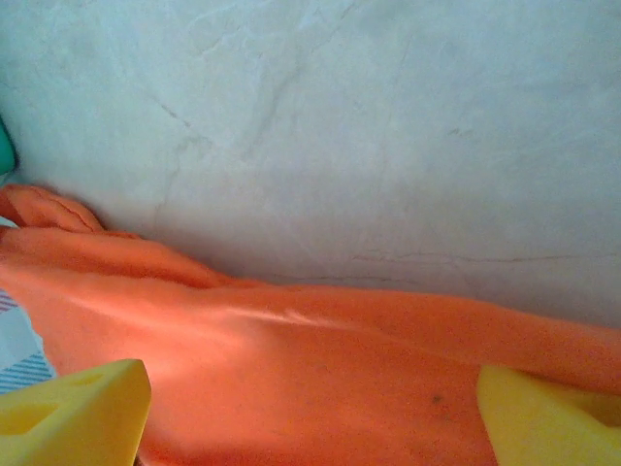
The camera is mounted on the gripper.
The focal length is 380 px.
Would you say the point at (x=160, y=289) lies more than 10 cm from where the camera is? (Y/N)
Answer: Y
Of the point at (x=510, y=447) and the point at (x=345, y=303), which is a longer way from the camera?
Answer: the point at (x=345, y=303)
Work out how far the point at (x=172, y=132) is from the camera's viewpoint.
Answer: 15.3 cm
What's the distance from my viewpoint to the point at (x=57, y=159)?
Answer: 24.2 cm
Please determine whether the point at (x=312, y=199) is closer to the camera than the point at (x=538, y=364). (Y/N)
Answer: N
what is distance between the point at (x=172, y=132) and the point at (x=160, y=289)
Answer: 6.4 cm
